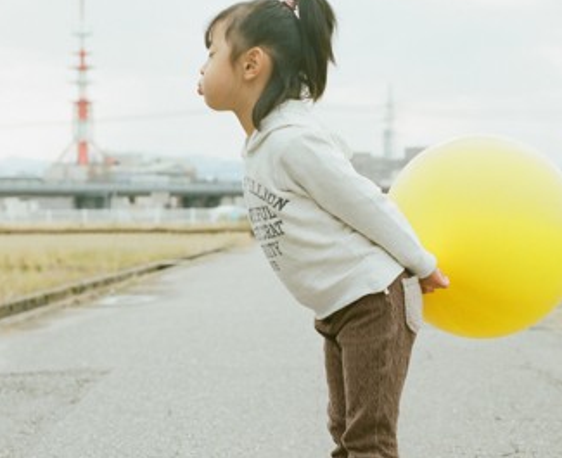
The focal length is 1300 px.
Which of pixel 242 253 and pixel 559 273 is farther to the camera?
pixel 242 253

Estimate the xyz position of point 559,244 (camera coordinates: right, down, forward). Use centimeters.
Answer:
(82, 5, 379)

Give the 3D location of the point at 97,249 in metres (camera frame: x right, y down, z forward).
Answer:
(-4.49, 0.51, 32.12)

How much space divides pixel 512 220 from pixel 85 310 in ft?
36.7

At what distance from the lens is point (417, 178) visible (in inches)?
153

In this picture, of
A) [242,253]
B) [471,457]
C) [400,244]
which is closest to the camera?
[400,244]

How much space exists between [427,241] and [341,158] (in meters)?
0.47

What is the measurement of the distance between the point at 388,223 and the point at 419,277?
0.22 meters

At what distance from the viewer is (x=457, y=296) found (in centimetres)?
376

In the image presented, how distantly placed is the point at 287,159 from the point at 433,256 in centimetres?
47

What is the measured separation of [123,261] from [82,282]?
293 inches

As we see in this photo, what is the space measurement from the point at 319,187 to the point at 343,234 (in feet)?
0.47

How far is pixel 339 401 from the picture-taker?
3.57m

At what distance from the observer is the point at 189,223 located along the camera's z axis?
65.8 meters

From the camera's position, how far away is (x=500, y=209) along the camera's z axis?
3.70 metres

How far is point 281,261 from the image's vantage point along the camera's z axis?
3500mm

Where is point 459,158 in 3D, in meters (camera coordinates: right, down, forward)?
(0.53, -0.21, 3.86)

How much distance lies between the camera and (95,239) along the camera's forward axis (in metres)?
43.9

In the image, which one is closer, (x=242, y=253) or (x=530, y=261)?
(x=530, y=261)

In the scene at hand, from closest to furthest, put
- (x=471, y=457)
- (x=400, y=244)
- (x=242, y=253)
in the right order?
(x=400, y=244) → (x=471, y=457) → (x=242, y=253)

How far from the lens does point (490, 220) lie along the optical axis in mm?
3689

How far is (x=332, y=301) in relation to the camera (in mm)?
3411

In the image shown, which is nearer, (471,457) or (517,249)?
(517,249)
